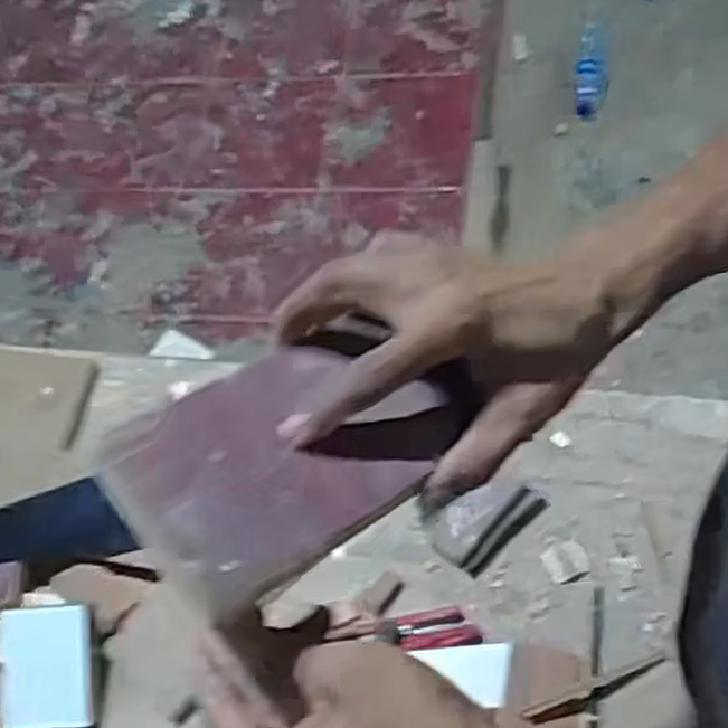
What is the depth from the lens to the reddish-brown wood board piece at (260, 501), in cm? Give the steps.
Edges: (171, 583), (445, 393)
Actual size across the line of sight: about 14.2 cm
Apparent size = sqrt((445 - 171)^2 + (583 - 393)^2) = 333 px
Focal length: about 870 px
Depth = focal length * actual size / apparent size = 870 * 14.2 / 333 = 37.1 cm
